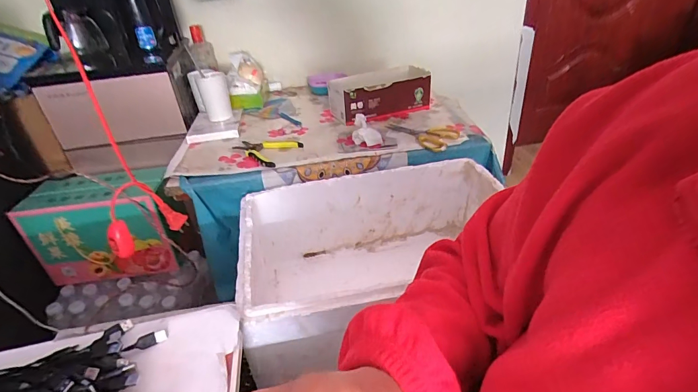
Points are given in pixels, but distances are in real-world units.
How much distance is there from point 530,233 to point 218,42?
1.216 meters

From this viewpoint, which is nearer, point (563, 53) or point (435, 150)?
point (435, 150)

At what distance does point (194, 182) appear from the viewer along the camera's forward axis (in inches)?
31.17

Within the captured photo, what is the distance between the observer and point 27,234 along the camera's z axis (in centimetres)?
91.1

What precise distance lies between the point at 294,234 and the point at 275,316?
34.1 cm

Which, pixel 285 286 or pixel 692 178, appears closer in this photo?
pixel 692 178

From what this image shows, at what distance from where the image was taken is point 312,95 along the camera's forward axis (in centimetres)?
118.6

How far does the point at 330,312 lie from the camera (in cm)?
54.1

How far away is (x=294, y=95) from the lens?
1201 mm

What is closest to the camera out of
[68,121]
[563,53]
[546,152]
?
[546,152]

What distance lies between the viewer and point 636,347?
0.570 ft

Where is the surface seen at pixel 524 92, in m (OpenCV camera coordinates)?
(0.759, -0.448, 1.630)

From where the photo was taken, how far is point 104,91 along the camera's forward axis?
2.854ft

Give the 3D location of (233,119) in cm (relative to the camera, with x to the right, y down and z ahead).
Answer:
(-31.2, -20.6, 102.5)

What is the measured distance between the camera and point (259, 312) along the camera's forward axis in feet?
1.746

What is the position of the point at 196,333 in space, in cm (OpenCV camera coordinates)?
(-19.6, 17.6, 49.2)

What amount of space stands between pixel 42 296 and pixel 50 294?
0.018 m

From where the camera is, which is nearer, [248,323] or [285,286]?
[248,323]

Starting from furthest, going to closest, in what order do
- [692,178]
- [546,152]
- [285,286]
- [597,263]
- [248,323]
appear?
1. [285,286]
2. [248,323]
3. [546,152]
4. [597,263]
5. [692,178]

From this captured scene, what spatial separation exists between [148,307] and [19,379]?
52.5 cm

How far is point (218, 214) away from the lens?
2.777ft

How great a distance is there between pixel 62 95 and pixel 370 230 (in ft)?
2.573

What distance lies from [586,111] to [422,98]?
81.3 centimetres
